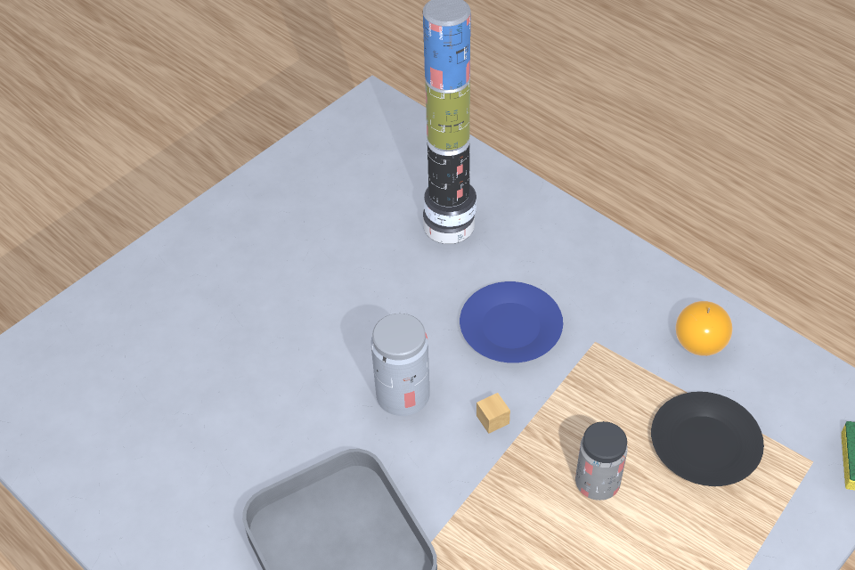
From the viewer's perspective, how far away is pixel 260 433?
165.9cm

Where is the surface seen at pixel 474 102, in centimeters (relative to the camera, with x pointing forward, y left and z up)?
(308.7, -12.6, 49.0)

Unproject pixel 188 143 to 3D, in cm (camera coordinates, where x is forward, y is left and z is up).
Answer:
(301.0, 62.8, 37.1)

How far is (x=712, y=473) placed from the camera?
1589mm

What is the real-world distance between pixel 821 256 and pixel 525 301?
1.208m

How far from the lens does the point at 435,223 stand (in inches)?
73.28

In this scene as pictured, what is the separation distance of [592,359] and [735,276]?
1.068m

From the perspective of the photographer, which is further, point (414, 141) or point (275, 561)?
point (414, 141)

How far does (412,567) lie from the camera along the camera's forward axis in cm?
151.6

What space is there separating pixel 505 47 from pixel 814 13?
903mm

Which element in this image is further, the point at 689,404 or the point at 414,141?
the point at 414,141

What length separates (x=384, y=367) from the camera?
62.29 inches

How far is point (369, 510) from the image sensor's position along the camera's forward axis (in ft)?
5.154

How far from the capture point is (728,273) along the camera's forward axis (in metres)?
2.684

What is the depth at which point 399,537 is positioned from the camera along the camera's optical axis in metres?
1.544

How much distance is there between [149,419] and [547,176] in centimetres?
149.1

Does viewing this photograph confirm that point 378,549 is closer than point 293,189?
Yes

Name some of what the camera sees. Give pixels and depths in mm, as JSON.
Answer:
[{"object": "jar", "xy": [401, 364], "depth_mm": 1568}]
